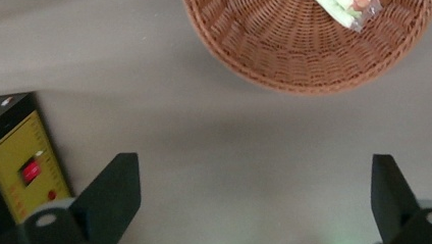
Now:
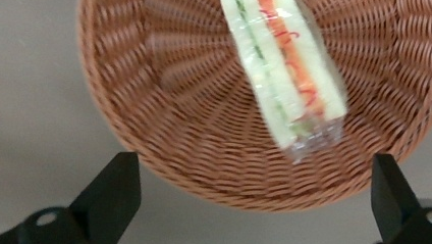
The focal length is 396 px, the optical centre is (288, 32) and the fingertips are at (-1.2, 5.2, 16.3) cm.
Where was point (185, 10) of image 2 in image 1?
out of view
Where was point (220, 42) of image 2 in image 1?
out of view
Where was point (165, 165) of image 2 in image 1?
[274, 81]
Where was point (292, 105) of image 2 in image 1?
out of view
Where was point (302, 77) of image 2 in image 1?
out of view
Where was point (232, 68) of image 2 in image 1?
[292, 1]
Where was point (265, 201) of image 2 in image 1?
[347, 80]
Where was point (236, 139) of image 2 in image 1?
[312, 50]
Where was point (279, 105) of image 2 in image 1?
[336, 2]
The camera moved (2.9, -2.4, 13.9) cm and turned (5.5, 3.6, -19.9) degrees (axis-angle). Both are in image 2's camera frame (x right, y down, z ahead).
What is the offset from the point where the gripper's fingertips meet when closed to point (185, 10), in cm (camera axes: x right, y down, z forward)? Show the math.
In image 1: out of view, so can't triangulate
Depth ~ 33.5 cm
Right of the camera = (x - centre x) * depth / focal length = (185 - 288) * 33.5 / 396 = -8.7 cm
Down from the camera = (y - centre y) * depth / focal length = (10 - 32) * 33.5 / 396 = -1.9 cm
Offset = (right, down, depth) - fingertips = (-8.7, -1.9, 33.5) - (-1.2, 5.2, 16.3) = (-7.5, -7.1, 17.2) cm
Between the fingers? no
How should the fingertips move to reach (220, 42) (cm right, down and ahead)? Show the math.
In image 1: out of view, so can't triangulate
Depth ~ 33.8 cm
Right of the camera = (x - centre x) * depth / focal length = (220 - 288) * 33.8 / 396 = -5.8 cm
Down from the camera = (y - centre y) * depth / focal length = (42 - 32) * 33.8 / 396 = 0.9 cm
Offset = (right, down, depth) - fingertips = (-5.8, 0.9, 33.8) - (-1.2, 5.2, 16.3) = (-4.6, -4.3, 17.5) cm
Between the fingers? no
